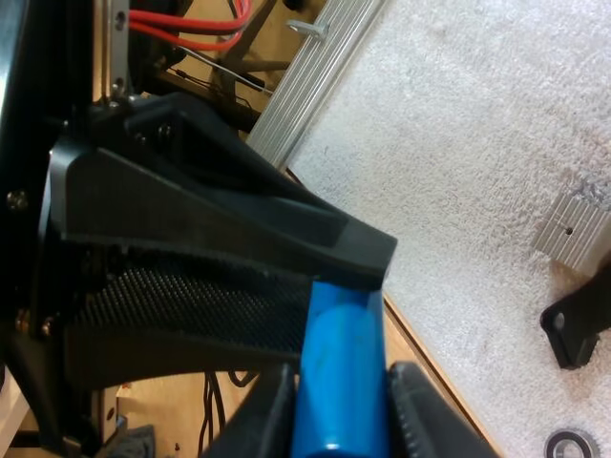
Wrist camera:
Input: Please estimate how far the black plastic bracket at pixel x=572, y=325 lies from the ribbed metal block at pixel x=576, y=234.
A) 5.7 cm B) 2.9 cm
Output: A) 5.7 cm
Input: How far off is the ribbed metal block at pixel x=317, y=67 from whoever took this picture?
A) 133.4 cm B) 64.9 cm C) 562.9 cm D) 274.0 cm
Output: B) 64.9 cm
